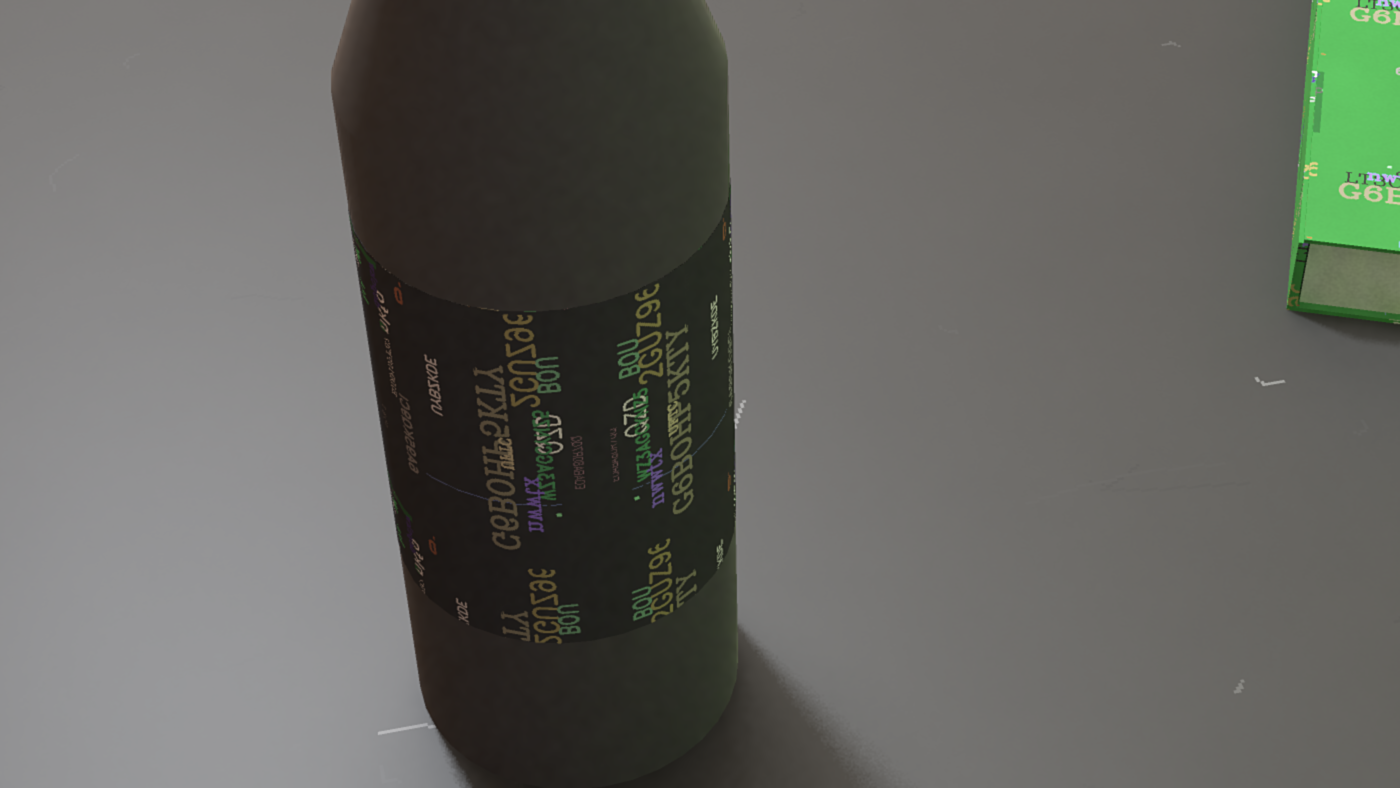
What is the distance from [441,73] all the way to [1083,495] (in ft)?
0.65

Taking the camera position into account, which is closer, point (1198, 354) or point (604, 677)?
point (604, 677)

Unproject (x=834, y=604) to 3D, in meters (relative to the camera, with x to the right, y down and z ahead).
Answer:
(0.026, 0.040, 0.491)

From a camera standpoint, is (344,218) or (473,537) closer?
(473,537)

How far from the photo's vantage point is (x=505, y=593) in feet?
1.40

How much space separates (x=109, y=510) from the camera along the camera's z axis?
0.51m

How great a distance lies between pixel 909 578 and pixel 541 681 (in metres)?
0.09

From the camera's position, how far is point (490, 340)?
0.39m

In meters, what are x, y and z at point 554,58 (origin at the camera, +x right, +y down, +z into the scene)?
(-0.020, -0.047, 0.358)

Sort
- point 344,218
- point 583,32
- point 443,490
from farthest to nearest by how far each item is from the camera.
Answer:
point 344,218 → point 443,490 → point 583,32

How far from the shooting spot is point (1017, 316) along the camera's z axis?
550 mm

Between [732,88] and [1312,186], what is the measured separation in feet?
0.46

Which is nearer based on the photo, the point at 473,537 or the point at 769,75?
the point at 473,537

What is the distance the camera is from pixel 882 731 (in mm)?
468

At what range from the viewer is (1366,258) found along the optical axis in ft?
1.76

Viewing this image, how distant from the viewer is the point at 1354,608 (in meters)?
0.49

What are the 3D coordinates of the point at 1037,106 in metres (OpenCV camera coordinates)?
(0.079, -0.068, 0.603)

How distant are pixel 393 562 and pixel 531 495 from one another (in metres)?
0.10

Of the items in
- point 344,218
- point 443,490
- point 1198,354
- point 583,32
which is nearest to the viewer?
point 583,32

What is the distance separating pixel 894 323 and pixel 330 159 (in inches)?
5.54

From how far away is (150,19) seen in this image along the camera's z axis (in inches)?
25.06

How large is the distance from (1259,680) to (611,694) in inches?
4.85

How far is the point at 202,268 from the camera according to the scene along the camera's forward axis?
22.32 inches
